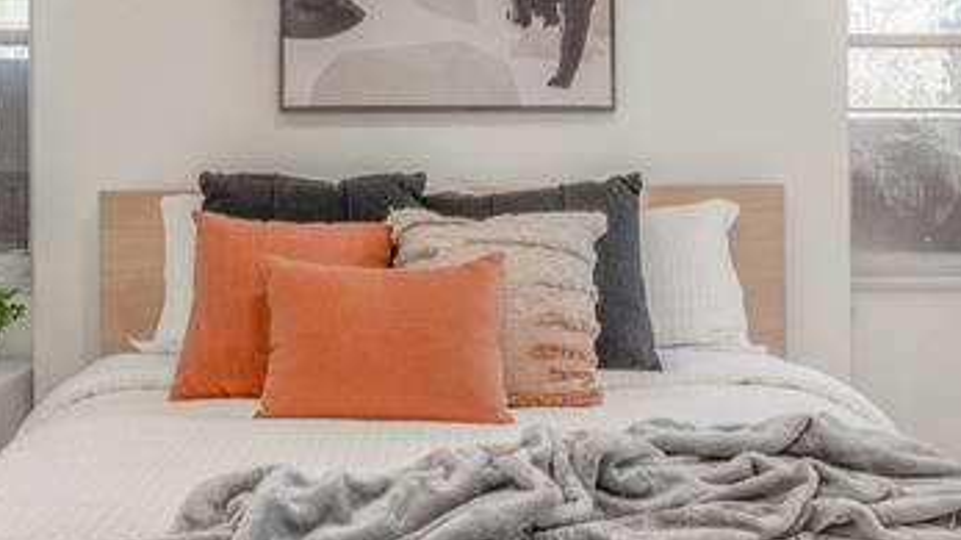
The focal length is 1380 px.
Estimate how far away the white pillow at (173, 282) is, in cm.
341.4
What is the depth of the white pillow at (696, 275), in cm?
343.6
